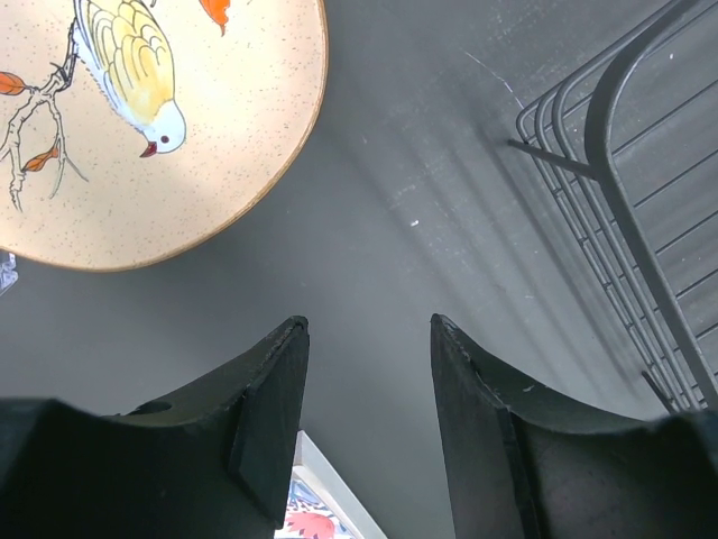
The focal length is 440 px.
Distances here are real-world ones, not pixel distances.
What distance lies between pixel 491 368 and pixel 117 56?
199 mm

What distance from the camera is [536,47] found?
0.676 feet

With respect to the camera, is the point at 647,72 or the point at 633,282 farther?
the point at 633,282

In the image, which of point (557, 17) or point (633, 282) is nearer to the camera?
point (557, 17)

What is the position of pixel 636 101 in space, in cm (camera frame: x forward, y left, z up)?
(21.8, -13.7, 8.5)

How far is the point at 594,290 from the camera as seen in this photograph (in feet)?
0.827

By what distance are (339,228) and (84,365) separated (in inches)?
6.50

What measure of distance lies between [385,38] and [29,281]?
0.717 ft

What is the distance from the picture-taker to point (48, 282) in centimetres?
22.8

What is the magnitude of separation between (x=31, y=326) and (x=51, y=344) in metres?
0.014

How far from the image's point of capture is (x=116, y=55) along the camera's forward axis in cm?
18.7

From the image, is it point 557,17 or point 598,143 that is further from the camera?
point 557,17

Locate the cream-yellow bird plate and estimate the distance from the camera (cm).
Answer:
[146, 124], 19.6 cm

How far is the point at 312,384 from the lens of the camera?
0.260 m

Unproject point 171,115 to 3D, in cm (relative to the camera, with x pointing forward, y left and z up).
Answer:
(19.5, 8.7, 7.0)

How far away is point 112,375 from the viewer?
0.818 ft

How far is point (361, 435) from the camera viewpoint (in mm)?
275

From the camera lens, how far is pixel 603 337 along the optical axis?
0.864ft
